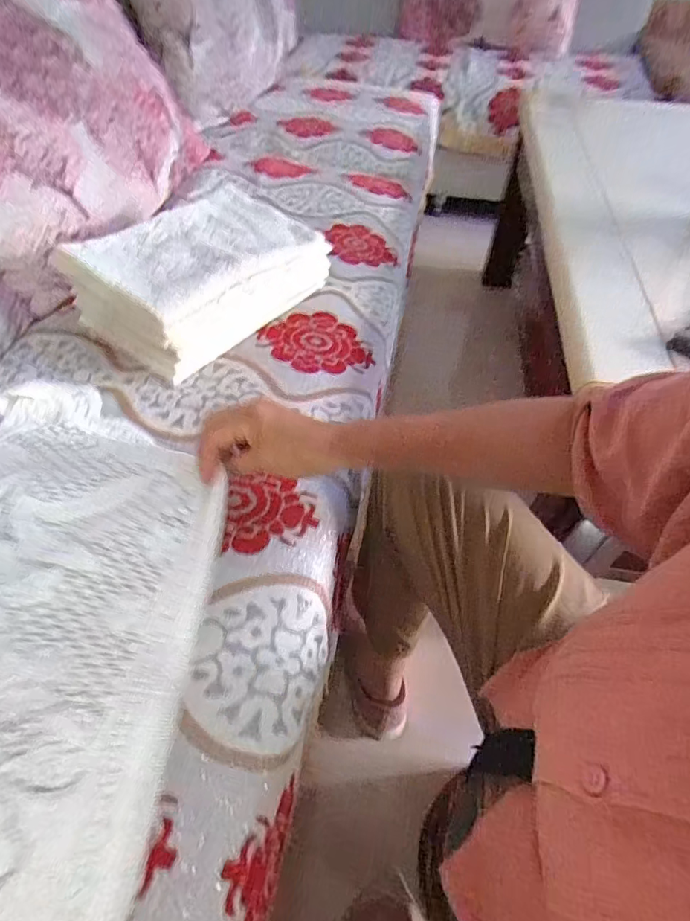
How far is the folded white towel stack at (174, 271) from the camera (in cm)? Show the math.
Edges: (91, 332), (278, 208)
True size ~ 31.5 cm
Size in the image = sqrt((278 - 91)**2 + (332 - 208)**2) = 224 px
Focal length ~ 480 px
Distance = focal length * true size / size in the image = 480 * 31.5 / 224 = 67.5 cm
